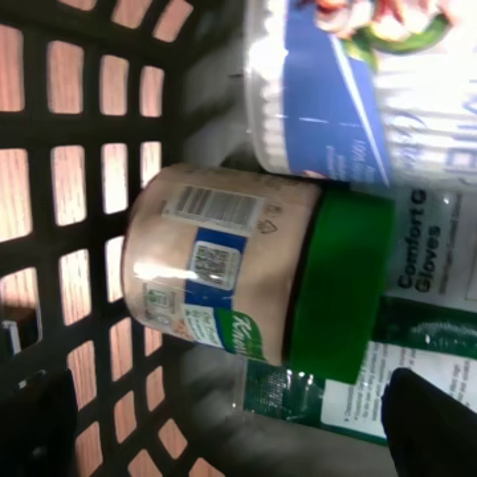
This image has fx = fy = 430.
Query: For the barcode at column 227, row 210, the stationary target, which direction must the green lid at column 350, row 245 be moved horizontally in the image?
Result: Left.
Query: Can you confirm whether the green lid is narrower than 0.01 metres?
Result: No.
